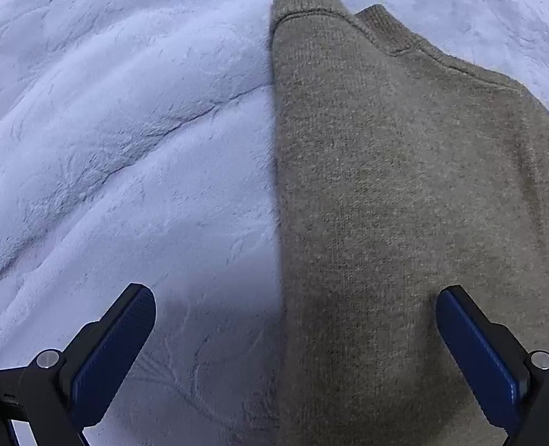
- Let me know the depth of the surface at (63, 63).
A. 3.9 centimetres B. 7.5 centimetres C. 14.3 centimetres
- C.
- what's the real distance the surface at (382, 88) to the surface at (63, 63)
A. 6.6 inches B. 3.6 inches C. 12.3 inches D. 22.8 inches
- A.
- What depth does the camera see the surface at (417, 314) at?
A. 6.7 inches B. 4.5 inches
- B.
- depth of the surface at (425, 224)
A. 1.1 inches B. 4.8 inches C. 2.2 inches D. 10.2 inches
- B.
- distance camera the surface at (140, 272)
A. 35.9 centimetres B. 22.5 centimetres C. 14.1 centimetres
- C.
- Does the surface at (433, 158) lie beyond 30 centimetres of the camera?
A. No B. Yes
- A.
